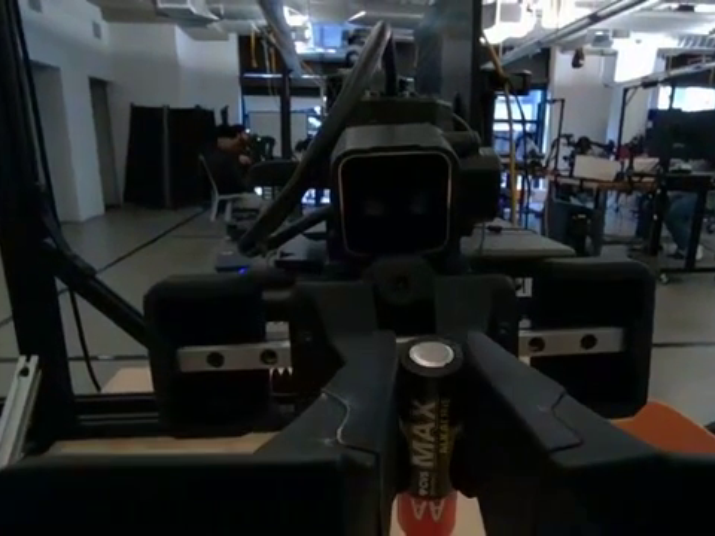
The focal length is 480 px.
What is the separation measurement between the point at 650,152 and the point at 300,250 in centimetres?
432.2

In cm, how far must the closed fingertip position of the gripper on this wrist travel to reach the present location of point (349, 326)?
5.1

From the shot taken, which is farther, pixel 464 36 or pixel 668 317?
pixel 668 317

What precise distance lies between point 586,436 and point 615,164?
17.112 feet

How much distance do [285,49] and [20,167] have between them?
5057 mm

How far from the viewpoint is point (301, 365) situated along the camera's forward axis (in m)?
0.167

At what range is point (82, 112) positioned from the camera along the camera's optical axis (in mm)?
5493

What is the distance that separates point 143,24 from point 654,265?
596.4 centimetres

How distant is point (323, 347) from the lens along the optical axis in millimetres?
159

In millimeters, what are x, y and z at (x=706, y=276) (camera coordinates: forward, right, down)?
(4273, 3203, 76)

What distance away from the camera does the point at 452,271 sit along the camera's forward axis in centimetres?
19.9

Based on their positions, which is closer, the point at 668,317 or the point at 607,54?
the point at 668,317

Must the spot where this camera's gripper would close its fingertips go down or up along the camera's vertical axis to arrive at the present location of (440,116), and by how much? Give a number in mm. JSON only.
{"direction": "up", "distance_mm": 94}

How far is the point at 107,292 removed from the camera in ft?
1.767

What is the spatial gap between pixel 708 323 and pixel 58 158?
6.257 metres

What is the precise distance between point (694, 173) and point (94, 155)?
20.146ft

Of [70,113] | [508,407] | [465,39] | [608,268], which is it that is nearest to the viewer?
[508,407]

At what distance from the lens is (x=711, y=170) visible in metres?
3.928

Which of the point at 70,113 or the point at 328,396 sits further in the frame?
the point at 70,113

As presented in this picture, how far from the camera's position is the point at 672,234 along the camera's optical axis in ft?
14.246

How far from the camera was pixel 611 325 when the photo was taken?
179 mm

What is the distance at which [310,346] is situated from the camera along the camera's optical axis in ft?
0.539

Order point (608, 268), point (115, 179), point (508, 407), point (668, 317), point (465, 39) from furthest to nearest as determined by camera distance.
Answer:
point (115, 179)
point (668, 317)
point (465, 39)
point (608, 268)
point (508, 407)

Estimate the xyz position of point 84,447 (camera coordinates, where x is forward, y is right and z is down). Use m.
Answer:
(0.555, -0.309, 0.203)

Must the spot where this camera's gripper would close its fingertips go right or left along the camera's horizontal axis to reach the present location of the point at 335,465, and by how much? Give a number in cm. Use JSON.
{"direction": "left", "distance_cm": 1.7}

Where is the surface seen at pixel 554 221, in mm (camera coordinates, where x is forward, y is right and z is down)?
(4884, 2028, -479)

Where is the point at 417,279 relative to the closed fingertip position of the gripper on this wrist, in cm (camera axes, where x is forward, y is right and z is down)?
(7.0, 0.7, -1.5)
